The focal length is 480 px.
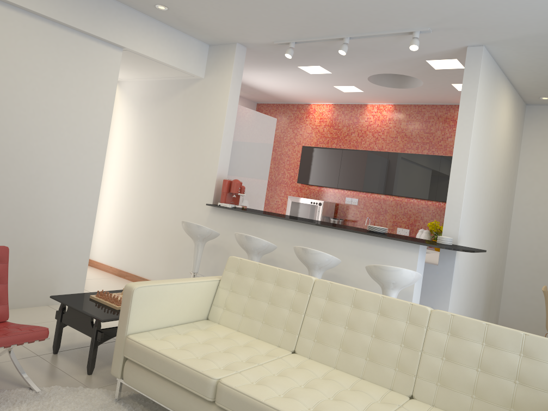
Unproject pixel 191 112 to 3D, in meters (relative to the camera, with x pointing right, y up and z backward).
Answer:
(-1.05, 1.19, -6.12)

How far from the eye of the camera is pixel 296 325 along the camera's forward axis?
10.5 ft

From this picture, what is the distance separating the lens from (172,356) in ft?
9.21

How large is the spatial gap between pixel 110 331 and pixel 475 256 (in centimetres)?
383

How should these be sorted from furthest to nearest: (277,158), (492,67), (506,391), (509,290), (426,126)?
(277,158) > (426,126) > (509,290) > (492,67) > (506,391)

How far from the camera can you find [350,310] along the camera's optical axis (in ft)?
10.0

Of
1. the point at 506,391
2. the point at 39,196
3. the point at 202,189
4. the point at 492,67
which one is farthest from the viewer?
the point at 202,189

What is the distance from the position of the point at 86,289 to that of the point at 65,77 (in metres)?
2.51

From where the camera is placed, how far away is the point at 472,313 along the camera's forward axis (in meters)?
5.47

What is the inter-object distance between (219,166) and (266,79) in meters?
2.26

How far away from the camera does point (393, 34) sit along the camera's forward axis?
4.71m

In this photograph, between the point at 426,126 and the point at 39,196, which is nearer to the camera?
the point at 39,196

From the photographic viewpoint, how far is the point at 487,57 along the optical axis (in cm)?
480

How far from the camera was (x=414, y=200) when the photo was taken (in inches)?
296

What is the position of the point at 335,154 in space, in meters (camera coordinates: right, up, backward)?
(1.03, 0.85, -8.00)

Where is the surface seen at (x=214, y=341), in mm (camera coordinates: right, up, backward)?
(-384, -875, -3179)

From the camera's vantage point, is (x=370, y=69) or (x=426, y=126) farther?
(x=426, y=126)

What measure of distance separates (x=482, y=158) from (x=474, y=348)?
9.83ft

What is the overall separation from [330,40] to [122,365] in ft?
12.5

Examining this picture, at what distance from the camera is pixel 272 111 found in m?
9.28

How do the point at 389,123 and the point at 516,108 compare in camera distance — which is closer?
the point at 516,108

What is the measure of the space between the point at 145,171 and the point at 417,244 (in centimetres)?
391

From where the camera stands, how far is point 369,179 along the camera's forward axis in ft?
25.0
